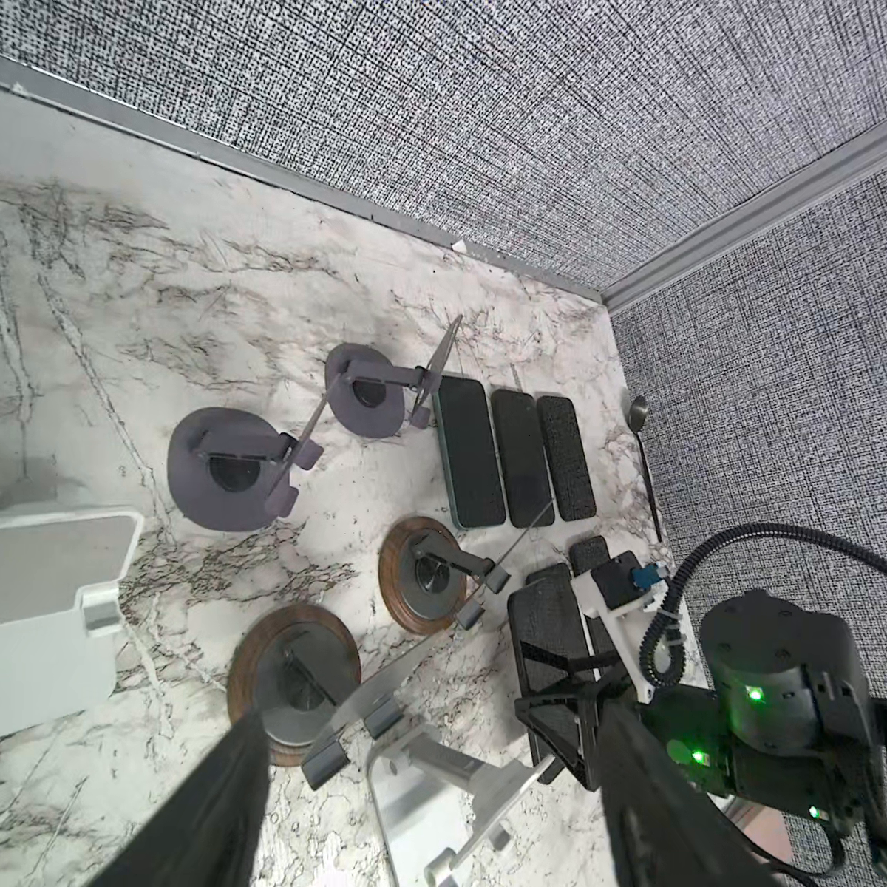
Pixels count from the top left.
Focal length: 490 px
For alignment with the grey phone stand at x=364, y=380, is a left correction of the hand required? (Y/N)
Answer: Y
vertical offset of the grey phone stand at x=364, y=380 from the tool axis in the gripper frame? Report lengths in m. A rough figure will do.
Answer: down by 0.05
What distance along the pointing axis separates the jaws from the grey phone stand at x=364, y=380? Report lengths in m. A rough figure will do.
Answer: 0.34
